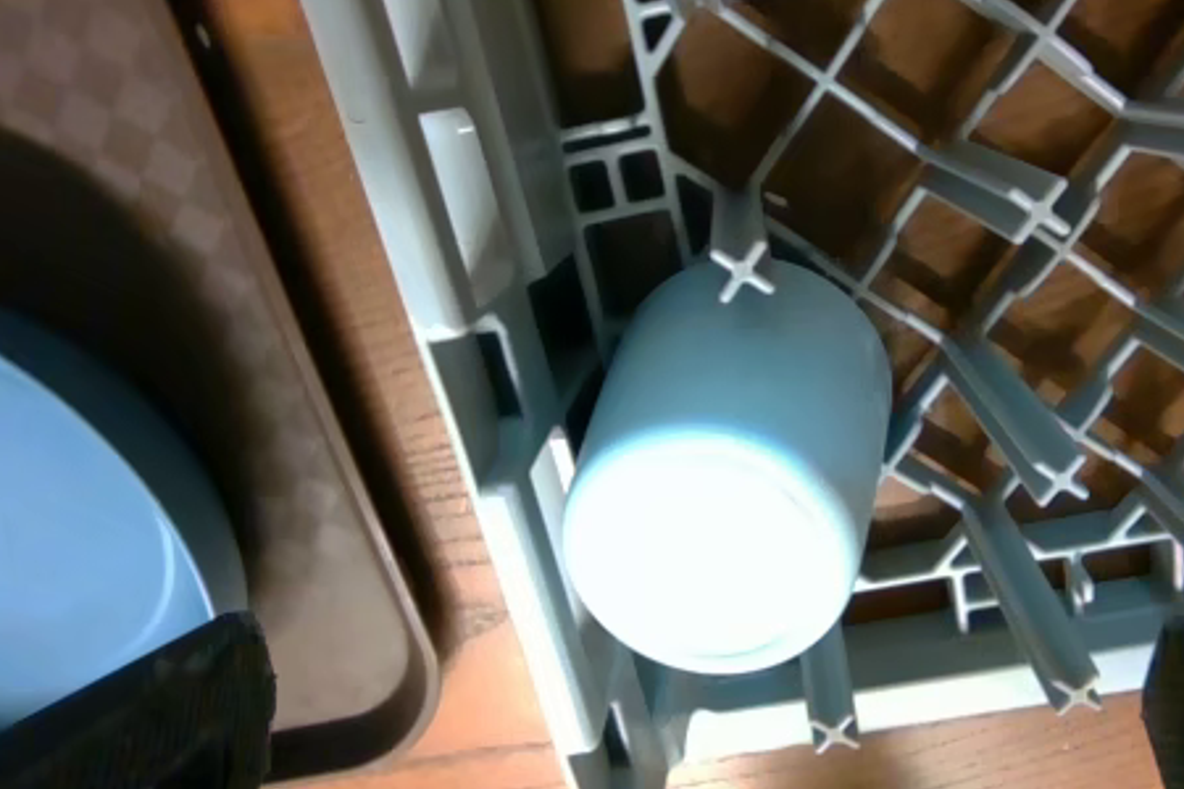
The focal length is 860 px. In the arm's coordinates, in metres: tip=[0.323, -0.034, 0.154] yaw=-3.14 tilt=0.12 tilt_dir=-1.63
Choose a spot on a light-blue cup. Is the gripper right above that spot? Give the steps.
Light-blue cup: pixel (719, 503)
Going straight down, the gripper lands at: (718, 474)
Gap right in the image: about 0.000 m
Gap up in the image: about -0.005 m
Image right, in the arm's axes = (cos(yaw), sin(yaw)) = (cos(-3.14), sin(-3.14)) = (-1.000, -0.002)
Image up, in the arm's axes = (-sin(yaw), cos(yaw)) = (0.002, -1.000)
Move = gap right * image right + gap up * image up = 0.000 * (-1.000, -0.002) + (-0.005) * (0.002, -1.000) = (0.000, 0.005) m
Goal = tip + move = (0.323, -0.034) + (0.000, 0.005) = (0.323, -0.029) m
Distance to move = sqrt(0.000^2 + 0.005^2) = 0.005 m
Lined up (within 0.02 m)? 0.005 < 0.02, so yes
